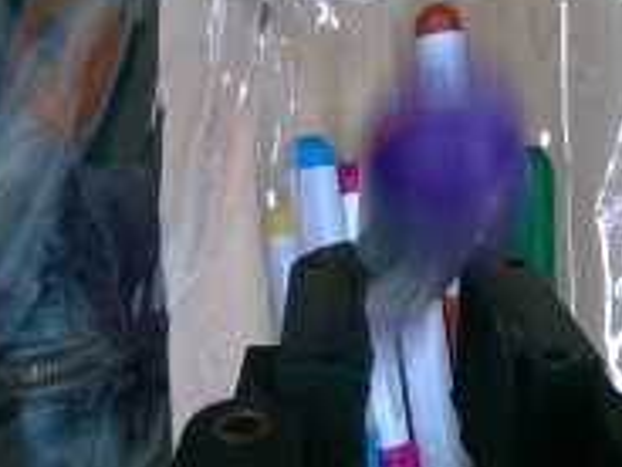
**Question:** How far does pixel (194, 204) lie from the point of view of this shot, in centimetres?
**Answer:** 24.2 cm

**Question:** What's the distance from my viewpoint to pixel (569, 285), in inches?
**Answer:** 9.4 in

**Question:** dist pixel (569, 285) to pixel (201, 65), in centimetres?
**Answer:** 14.0 cm

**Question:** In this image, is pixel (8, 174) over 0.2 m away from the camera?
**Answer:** yep

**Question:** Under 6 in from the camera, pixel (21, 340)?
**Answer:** nope

